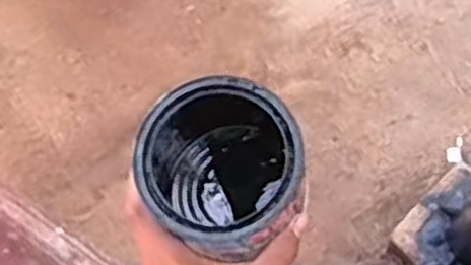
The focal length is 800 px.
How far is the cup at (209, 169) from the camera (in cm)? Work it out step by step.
Edge pixels: (218, 75), (218, 262)
Physical size ≈ 13.4 cm
Size in the image = 262 - 75 = 187 px
Distance from the camera = focal length * physical size / size in the image = 800 * 13.4 / 187 = 57.3 cm
